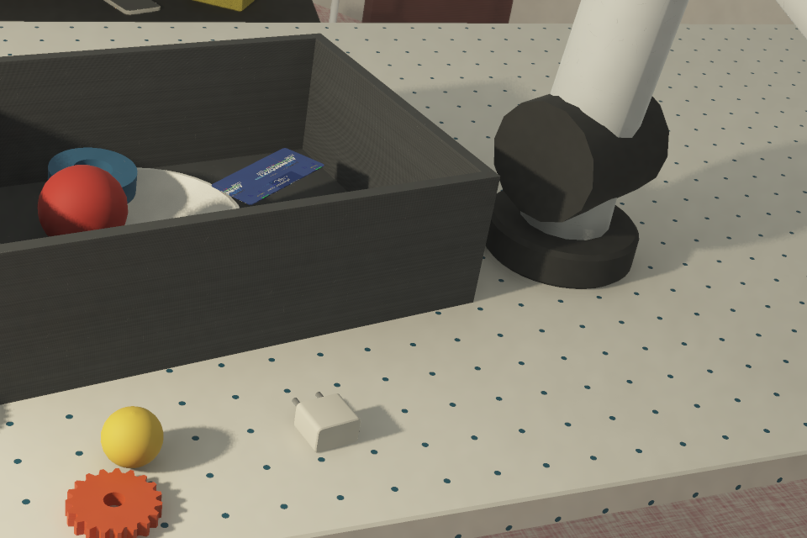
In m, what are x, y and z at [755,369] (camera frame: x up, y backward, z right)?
(-0.083, -1.025, 0.289)

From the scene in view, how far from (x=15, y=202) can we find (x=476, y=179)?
400mm

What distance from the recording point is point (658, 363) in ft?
3.31

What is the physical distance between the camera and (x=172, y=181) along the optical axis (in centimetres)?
107.9

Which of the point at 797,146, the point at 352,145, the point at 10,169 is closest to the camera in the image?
the point at 10,169

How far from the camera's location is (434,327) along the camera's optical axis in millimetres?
1006

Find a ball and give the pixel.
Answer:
(132, 437)

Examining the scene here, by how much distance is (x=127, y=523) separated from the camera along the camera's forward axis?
752 mm

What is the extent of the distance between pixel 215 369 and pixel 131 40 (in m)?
0.63

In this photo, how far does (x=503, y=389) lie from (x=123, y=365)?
0.28 m

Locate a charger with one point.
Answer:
[326, 422]

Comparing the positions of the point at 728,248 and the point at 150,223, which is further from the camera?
the point at 728,248

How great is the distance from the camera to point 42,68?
1048 mm

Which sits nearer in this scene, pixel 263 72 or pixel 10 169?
pixel 10 169

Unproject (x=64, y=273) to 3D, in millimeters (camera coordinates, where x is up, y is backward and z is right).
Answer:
(-3, -816, -222)

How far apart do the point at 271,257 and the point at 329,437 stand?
14.2 cm

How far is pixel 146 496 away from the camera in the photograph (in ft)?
2.54

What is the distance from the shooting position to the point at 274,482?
32.25 inches

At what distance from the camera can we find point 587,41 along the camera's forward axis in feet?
3.31
